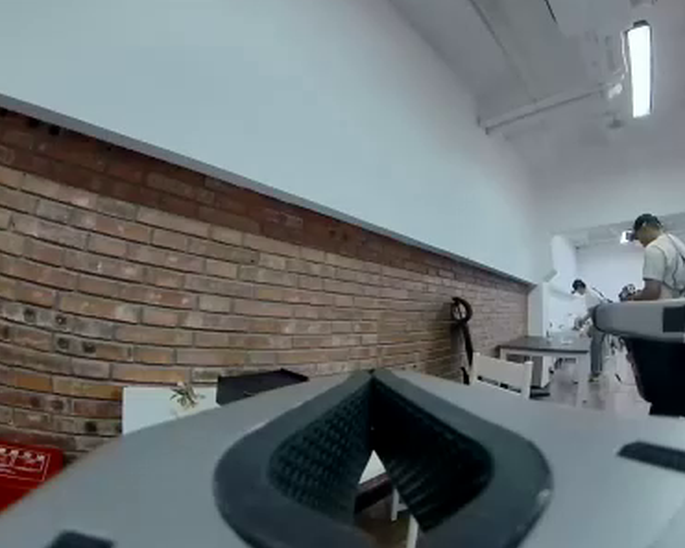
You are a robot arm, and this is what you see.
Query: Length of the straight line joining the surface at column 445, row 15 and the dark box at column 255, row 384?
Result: 251.7 centimeters
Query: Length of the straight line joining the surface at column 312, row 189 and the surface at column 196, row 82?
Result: 54.0 centimeters
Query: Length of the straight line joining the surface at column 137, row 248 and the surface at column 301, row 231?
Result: 59.8 centimeters
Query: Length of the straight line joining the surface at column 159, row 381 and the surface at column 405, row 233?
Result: 116.9 centimeters
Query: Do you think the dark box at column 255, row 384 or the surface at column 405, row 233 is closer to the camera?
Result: the dark box at column 255, row 384
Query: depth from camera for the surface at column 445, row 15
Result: 143.3 centimeters
